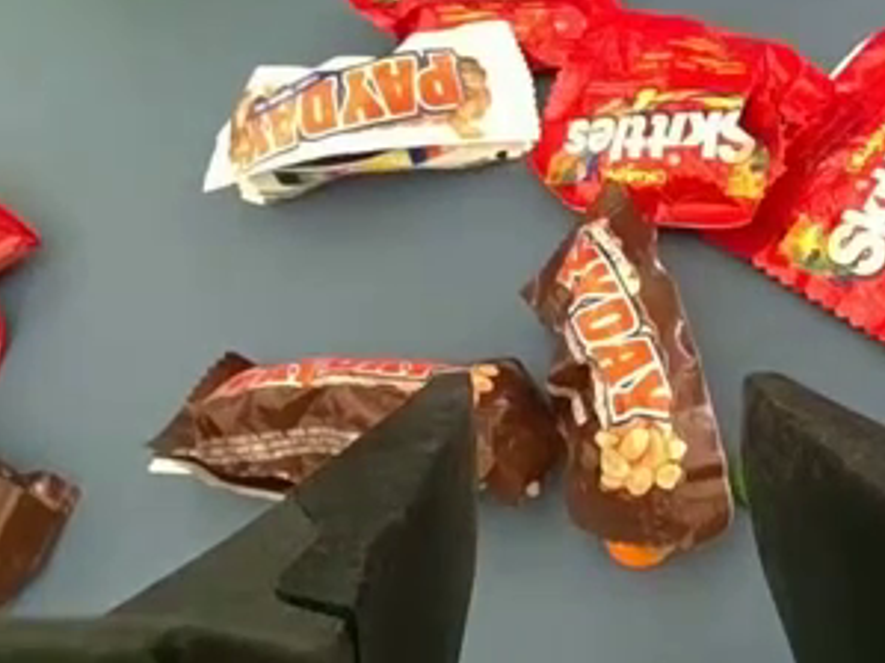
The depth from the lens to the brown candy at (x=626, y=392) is 19.1 centimetres.
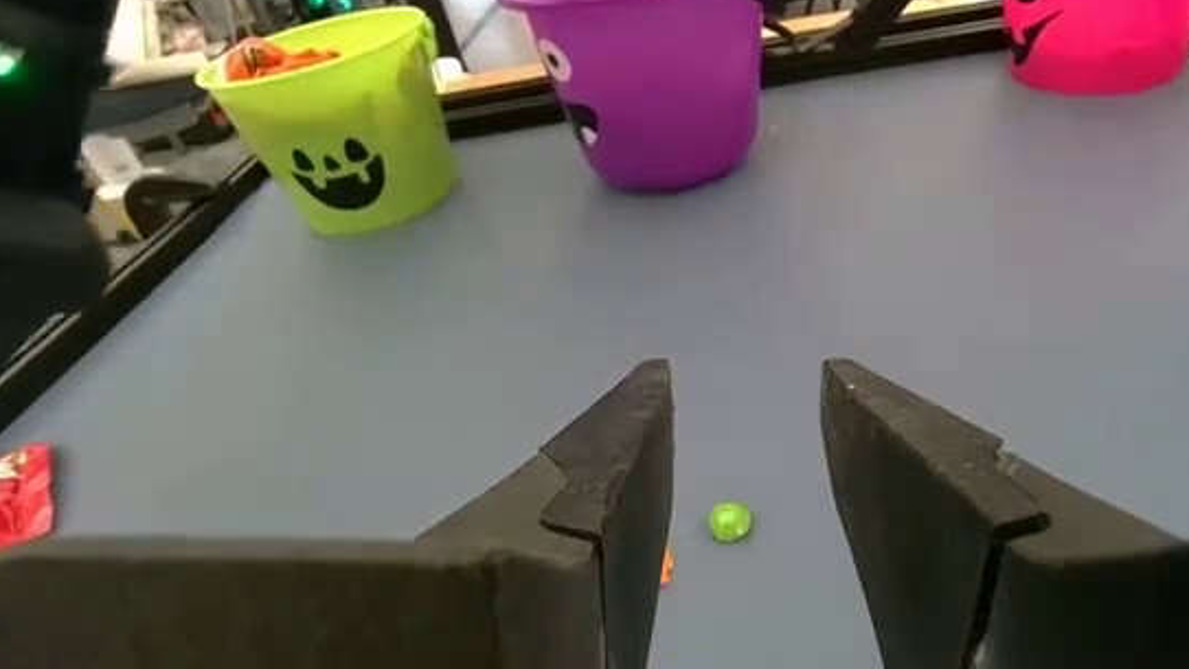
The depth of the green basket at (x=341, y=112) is 43.0 centimetres.
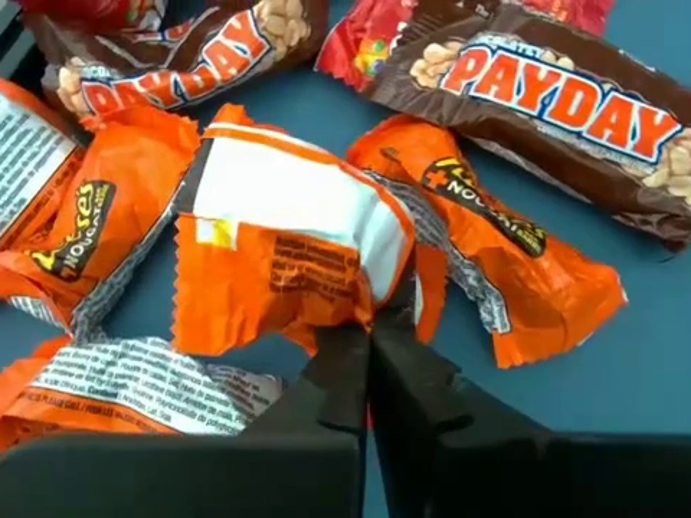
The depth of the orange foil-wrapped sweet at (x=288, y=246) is 8.5 centimetres.
